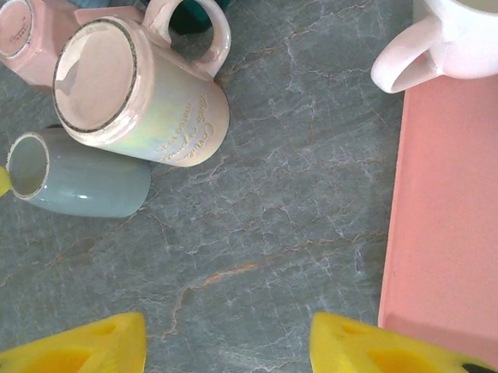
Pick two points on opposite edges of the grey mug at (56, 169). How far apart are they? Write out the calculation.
True size: about 11.8 cm
Edge pixels: (10, 151), (142, 203)
Apparent size = sqrt((142 - 10)^2 + (203 - 151)^2) = 142 px
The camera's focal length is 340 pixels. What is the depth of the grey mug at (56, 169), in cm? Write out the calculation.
Depth = focal length * true size / apparent size = 340 * 11.8 / 142 = 28.3 cm
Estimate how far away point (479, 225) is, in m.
0.217
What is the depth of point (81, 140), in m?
0.217
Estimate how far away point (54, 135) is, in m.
0.258
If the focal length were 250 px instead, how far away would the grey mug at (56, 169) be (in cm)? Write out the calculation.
Depth = focal length * true size / apparent size = 250 * 11.8 / 142 = 20.8 cm
